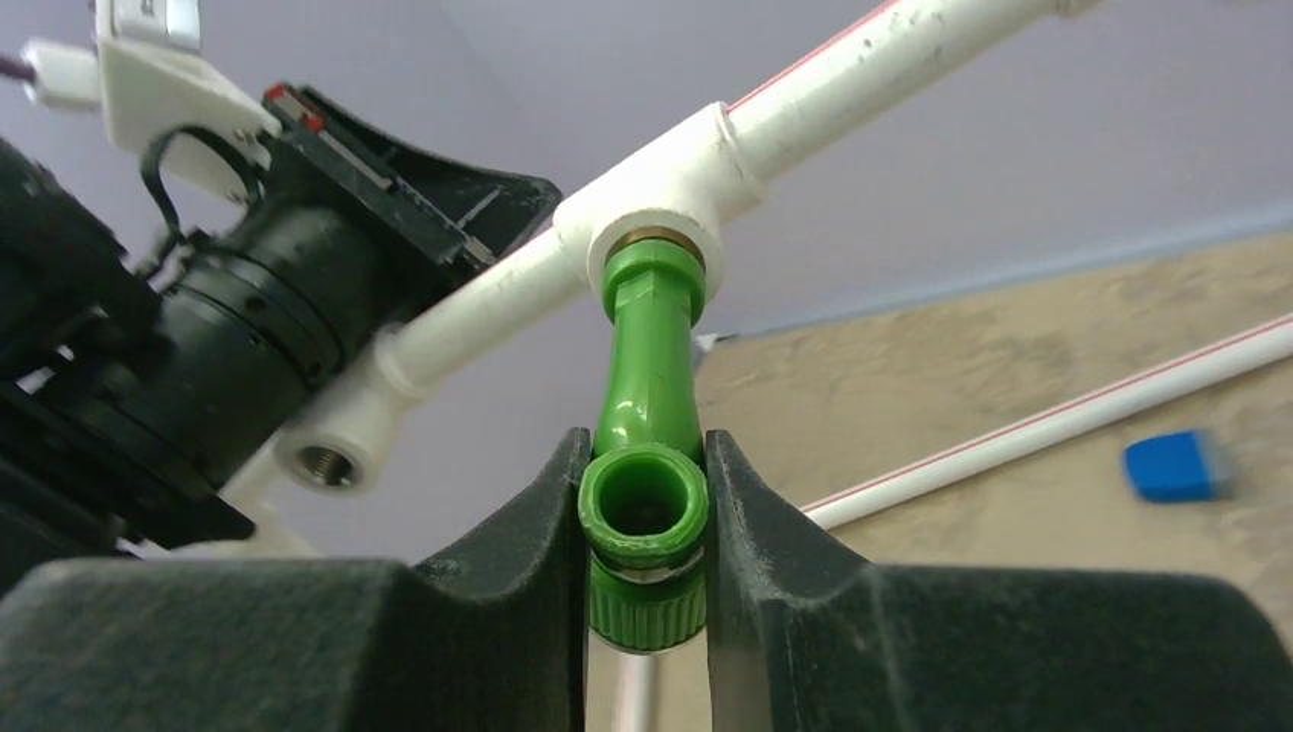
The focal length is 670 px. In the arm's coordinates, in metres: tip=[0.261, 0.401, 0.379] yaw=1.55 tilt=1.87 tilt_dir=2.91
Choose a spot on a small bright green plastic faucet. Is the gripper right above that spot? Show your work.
Small bright green plastic faucet: at (647, 374)
Spot straight below the gripper: (651, 444)
Offset right in the picture ≈ 0.010 m
Offset up in the picture ≈ 0.001 m
Picture right, in the arm's axes = (cos(yaw), sin(yaw)) = (cos(1.55), sin(1.55)) = (0.021, 1.000)
Picture up, in the arm's axes = (-sin(yaw), cos(yaw)) = (-1.000, 0.021)
Move = offset right × picture right + offset up × picture up = 0.010 × (0.021, 1.000) + 0.001 × (-1.000, 0.021) = (-0.001, 0.010) m
Target = tip + move = (0.261, 0.401) + (-0.001, 0.010) = (0.260, 0.411) m
Length of the move = √((-0.001)² + 0.010²) = 0.010 m
Lined up (within 0.02 m)? 0.010 < 0.02, so yes
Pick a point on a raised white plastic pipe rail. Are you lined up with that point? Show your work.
Raised white plastic pipe rail: at (869, 69)
Spot straight below the gripper: (651, 444)
Offset right in the picture ≈ 0.086 m
Offset up in the picture ≈ 0.062 m
Picture right, in the arm's axes = (cos(yaw), sin(yaw)) = (cos(1.55), sin(1.55)) = (0.021, 1.000)
Picture up, in the arm's axes = (-sin(yaw), cos(yaw)) = (-1.000, 0.021)
Move = offset right × picture right + offset up × picture up = 0.086 × (0.021, 1.000) + 0.062 × (-1.000, 0.021) = (-0.060, 0.087) m
Target = tip + move = (0.261, 0.401) + (-0.060, 0.087) = (0.201, 0.488) m
Length of the move = √((-0.060)² + 0.087²) = 0.106 m
Lined up (within 0.02 m)? 0.106 ≥ 0.02, so no
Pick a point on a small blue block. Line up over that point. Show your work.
Small blue block: at (1171, 465)
Spot straight below the gripper: (651, 444)
Offset right in the picture ≈ 0.172 m
Offset up in the picture ≈ 0.206 m (measured parallel to the ground, though from here the point appears below the landing spot)
Picture right, in the arm's axes = (cos(yaw), sin(yaw)) = (cos(1.55), sin(1.55)) = (0.021, 1.000)
Picture up, in the arm's axes = (-sin(yaw), cos(yaw)) = (-1.000, 0.021)
Move = offset right × picture right + offset up × picture up = 0.172 × (0.021, 1.000) + 0.206 × (-1.000, 0.021) = (-0.202, 0.176) m
Target = tip + move = (0.261, 0.401) + (-0.202, 0.176) = (0.059, 0.577) m
Length of the move = √((-0.202)² + 0.176²) = 0.268 m
Lined up to begin with (within 0.02 m)? 0.268 ≥ 0.02, so no
